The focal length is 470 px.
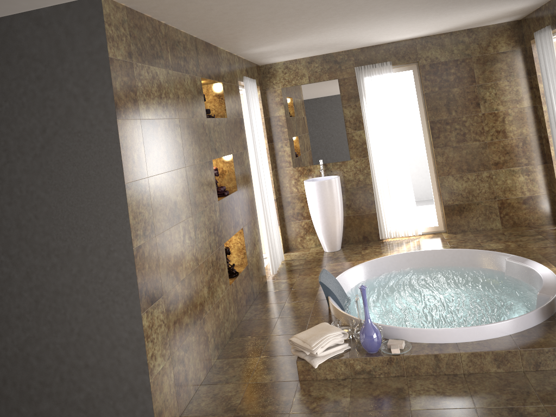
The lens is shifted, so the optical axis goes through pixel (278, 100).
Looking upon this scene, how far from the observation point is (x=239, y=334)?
12.5ft

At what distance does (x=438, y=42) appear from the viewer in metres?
5.95

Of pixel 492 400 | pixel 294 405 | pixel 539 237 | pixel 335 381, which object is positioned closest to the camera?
pixel 492 400

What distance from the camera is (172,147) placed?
3.27 meters

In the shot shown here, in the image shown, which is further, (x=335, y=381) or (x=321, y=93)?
(x=321, y=93)

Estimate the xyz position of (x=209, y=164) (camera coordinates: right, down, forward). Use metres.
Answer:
(-0.57, 0.53, 3.93)

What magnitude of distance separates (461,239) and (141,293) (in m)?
4.18

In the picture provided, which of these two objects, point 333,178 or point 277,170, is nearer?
point 333,178

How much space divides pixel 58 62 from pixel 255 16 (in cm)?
153

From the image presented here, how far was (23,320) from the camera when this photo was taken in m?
2.69

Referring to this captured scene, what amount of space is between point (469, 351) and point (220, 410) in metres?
1.52

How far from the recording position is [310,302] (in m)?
4.28

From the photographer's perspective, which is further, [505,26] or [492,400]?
[505,26]

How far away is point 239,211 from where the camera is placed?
4509 mm

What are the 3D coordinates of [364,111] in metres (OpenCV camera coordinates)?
(1.12, 0.14, 6.07)

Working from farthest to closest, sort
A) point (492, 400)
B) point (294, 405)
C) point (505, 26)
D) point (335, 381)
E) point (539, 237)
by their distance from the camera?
point (505, 26) → point (539, 237) → point (335, 381) → point (294, 405) → point (492, 400)

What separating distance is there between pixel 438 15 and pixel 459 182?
7.48 feet

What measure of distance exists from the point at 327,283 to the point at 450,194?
267cm

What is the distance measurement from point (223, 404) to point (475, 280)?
2339 millimetres

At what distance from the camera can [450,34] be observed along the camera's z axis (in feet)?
19.5

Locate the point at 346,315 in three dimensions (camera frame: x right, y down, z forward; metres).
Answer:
(0.50, 1.55, 3.39)

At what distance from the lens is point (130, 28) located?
9.65 feet

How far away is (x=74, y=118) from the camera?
267cm
